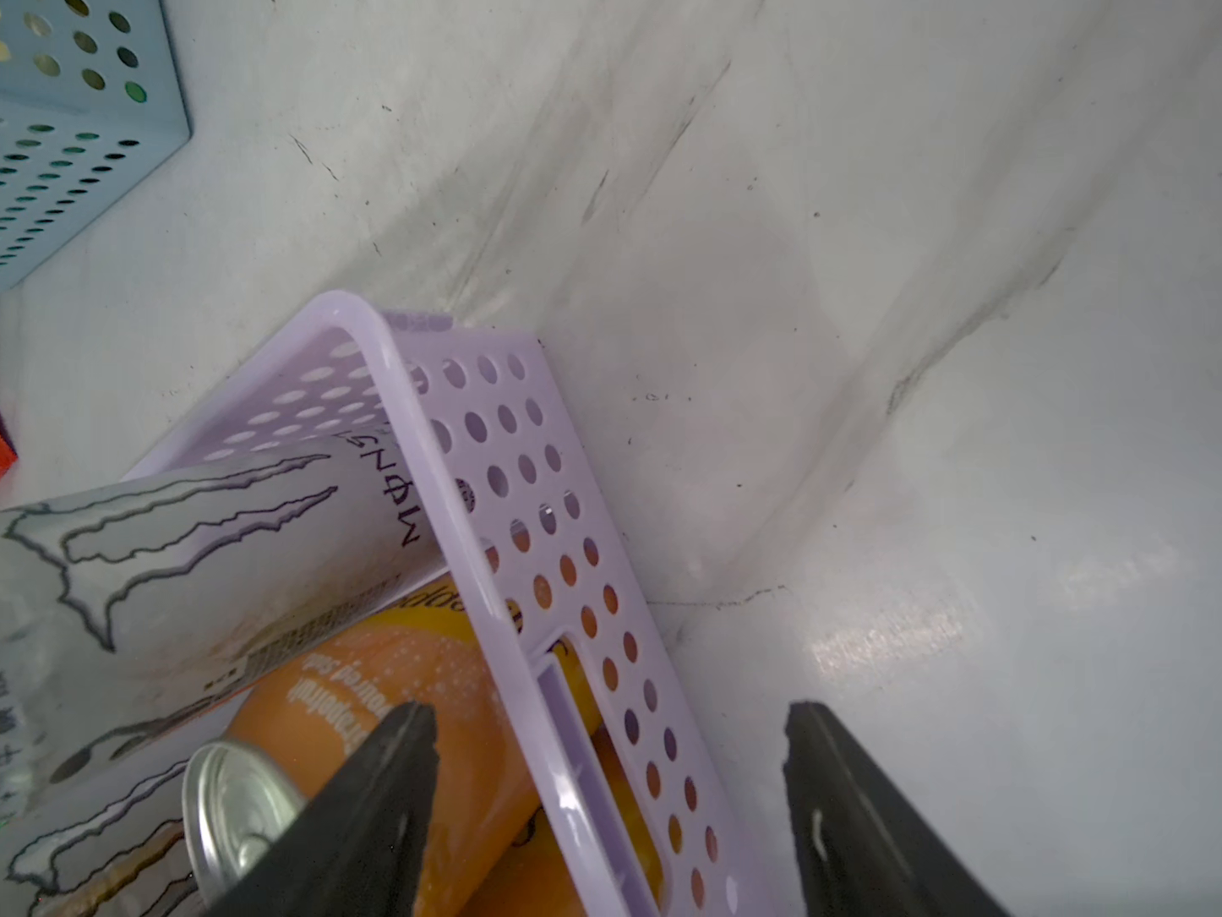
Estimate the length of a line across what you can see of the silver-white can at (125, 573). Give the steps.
True span ≈ 5.2 cm
Endpoints: (92, 491), (184, 721)
Span in the image = √((184 − 92)² + (721 − 491)²) = 248 px
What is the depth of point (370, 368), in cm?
13.1
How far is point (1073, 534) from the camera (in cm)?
14.1
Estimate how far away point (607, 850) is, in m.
0.127
